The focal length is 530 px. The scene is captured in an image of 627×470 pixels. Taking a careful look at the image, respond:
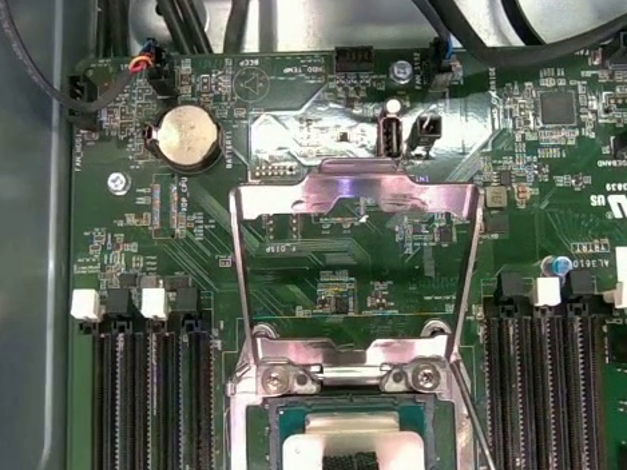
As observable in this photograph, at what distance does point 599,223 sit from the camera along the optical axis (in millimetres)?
172

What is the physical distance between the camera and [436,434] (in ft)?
0.528

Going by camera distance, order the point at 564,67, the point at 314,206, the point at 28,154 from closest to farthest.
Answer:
the point at 314,206, the point at 28,154, the point at 564,67

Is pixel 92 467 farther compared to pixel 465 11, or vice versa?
pixel 465 11

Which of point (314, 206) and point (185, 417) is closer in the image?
point (314, 206)

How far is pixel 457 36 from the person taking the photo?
0.156 metres

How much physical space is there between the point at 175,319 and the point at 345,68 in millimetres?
99

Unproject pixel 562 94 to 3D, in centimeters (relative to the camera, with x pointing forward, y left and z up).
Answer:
(17.8, -8.3, 4.7)

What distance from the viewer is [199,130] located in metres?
0.173

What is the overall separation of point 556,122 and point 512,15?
0.043 m

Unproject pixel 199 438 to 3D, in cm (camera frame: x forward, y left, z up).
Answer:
(16.3, 3.5, -6.4)

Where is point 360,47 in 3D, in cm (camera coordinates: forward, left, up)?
(17.8, -1.6, 6.2)

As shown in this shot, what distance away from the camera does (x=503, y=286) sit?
0.153 metres

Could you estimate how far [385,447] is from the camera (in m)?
0.155

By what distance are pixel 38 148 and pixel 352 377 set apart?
119 mm

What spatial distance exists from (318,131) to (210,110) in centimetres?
3.6

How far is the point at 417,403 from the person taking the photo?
159mm

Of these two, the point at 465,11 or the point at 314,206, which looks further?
the point at 465,11

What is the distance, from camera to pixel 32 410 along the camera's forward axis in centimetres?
15.3

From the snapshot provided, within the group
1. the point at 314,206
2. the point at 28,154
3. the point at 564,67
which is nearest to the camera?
the point at 314,206

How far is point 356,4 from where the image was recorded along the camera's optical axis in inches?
7.83

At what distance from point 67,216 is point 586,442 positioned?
179mm

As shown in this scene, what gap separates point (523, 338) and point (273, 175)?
0.095m
